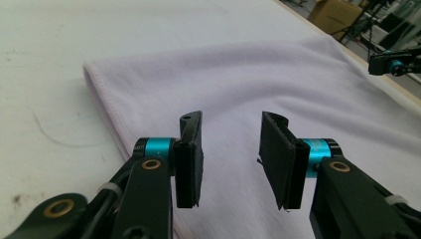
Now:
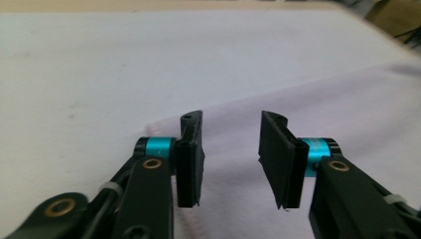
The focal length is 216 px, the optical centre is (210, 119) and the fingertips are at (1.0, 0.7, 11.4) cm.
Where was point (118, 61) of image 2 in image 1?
[56, 21]
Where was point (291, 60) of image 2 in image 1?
[220, 31]
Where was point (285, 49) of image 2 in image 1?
[216, 23]
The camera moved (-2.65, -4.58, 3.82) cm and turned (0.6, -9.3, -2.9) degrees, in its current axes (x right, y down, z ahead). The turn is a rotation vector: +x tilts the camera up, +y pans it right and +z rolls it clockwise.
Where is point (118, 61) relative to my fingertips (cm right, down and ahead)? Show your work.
In image 1: (56, 21)
Lens distortion: small
Without the rotation = (56, 21) rotated by (-0.6, 9.3, 2.9) degrees = (109, 26)
Shift in y = 26 - 61 = -35 px
Pixels from centre = 26 - 119 = -93 px
Depth = (focal length × move down - pixels from centre × move ahead) / shift = (216 × (-4.58) - (-93) × 3.82) / (-35) = (-989.28 - (-355.26)) / (-35) = -634.02 / (-35) = 18.1 cm
Right of the camera = (x - centre x) × depth / focal length = (118 - 210) × 18.1 / 216 = -7.7 cm
Down from the camera = (y - centre y) × depth / focal length = (61 - 119) × 18.1 / 216 = -4.9 cm
From the fingertips = (right, down, depth) - fingertips = (-7.7, -4.9, 18.1) - (1.0, 0.7, 11.4) = (-8.7, -5.6, 6.7) cm
Would the fingertips close on that exact spot? no
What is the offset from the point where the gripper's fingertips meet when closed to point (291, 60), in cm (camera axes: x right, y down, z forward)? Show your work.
In image 1: (220, 31)
Lens distortion: small
Without the rotation = (220, 31) rotated by (-0.6, 9.3, 2.9) degrees = (260, 33)
Shift in x = 260 - 291 = -31 px
Pixels from centre = 260 - 210 = 50 px
Depth = (focal length × move right - pixels from centre × move ahead) / shift = (216 × (-2.65) - 50 × 3.82) / (-31) = (-572.4 - 191) / (-31) = -763.4 / (-31) = 24.6 cm
Right of the camera = (x - centre x) × depth / focal length = (291 - 210) × 24.6 / 216 = 9.2 cm
Down from the camera = (y - centre y) × depth / focal length = (60 - 119) × 24.6 / 216 = -6.7 cm
From the fingertips = (right, down, depth) - fingertips = (9.2, -6.7, 24.6) - (1.0, 0.7, 11.4) = (8.2, -7.4, 13.2) cm
Would the fingertips close on that exact spot? no
